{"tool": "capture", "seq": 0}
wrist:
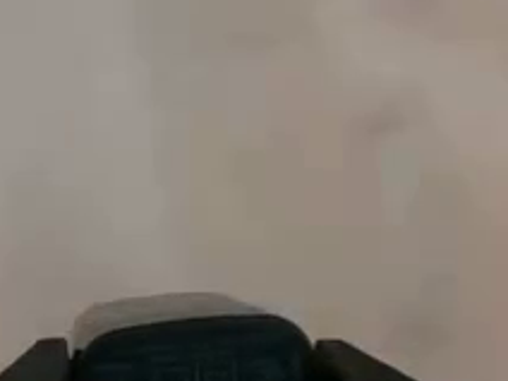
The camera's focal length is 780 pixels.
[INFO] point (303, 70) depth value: 18.2cm
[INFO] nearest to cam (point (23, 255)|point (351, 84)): point (23, 255)
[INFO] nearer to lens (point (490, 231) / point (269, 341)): point (269, 341)
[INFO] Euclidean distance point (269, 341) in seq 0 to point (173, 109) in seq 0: 8.9cm
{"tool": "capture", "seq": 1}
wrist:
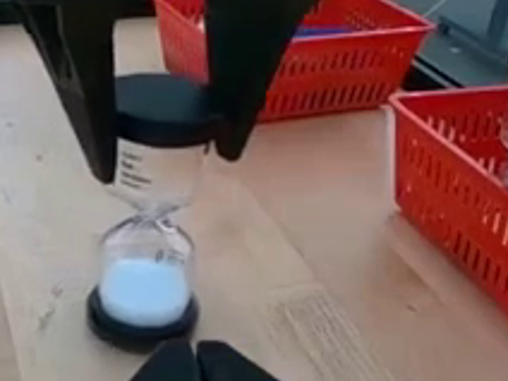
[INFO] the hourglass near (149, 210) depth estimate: 28.8cm
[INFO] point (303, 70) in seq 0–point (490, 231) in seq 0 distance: 5.8cm
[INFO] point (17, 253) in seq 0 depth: 16.0cm
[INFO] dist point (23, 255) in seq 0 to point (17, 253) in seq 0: 0.1cm
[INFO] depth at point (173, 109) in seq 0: 17.2cm
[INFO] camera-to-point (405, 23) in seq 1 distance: 52.1cm
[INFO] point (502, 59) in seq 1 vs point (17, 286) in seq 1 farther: point (502, 59) in seq 1
